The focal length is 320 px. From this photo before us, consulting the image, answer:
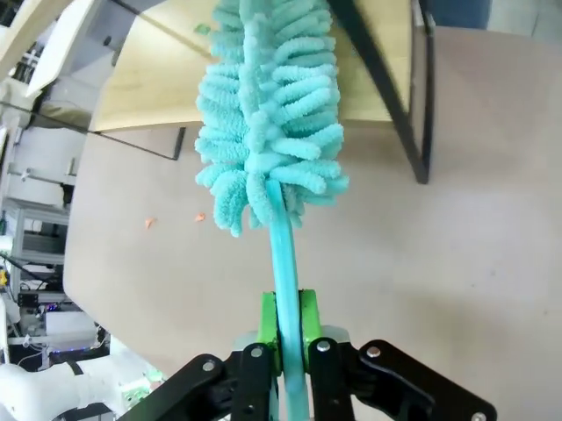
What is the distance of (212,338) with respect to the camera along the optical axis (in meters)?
0.444

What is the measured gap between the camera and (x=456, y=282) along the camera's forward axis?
277 mm

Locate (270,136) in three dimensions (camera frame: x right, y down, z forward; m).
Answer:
(-0.002, -0.034, 0.128)

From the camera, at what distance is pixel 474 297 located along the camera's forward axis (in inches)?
10.40

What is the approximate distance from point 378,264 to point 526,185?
0.181m

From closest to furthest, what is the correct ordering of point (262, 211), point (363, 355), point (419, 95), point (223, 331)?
point (363, 355)
point (262, 211)
point (419, 95)
point (223, 331)

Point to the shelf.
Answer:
[154, 87]

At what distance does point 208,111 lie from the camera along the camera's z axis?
0.460 feet

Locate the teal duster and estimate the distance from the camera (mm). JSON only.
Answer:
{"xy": [268, 131], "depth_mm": 128}

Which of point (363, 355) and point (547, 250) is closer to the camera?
point (363, 355)

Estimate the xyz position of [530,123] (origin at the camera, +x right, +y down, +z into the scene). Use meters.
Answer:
(0.267, -0.101, 0.245)

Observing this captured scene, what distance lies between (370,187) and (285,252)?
0.243 metres

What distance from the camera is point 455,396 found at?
0.073m

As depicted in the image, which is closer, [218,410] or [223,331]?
[218,410]

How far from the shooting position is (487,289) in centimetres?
25.8

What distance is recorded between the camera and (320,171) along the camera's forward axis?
13.0cm

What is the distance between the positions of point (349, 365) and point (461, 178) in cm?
26.5

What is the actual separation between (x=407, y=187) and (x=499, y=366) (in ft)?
0.700

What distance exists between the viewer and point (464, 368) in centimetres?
25.5
